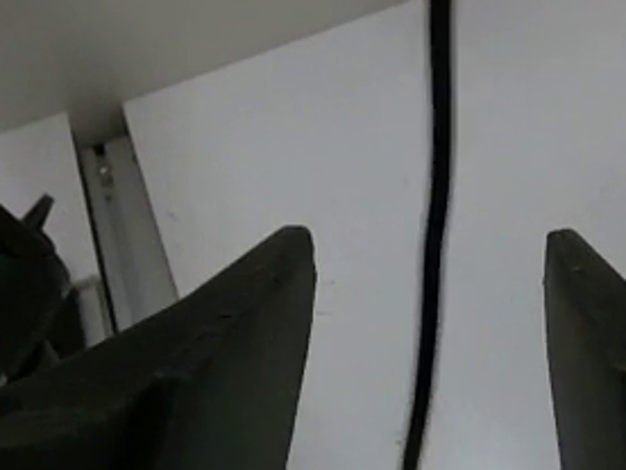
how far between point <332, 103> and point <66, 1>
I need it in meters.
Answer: 0.207m.
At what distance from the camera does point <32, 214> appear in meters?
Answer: 0.555m.
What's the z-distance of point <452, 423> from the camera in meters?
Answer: 0.467m.
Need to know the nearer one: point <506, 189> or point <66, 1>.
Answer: Point <506, 189>.
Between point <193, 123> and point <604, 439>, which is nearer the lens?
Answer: Point <604, 439>.
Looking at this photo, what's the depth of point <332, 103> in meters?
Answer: 0.675m.
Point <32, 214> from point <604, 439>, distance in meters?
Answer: 0.505m.
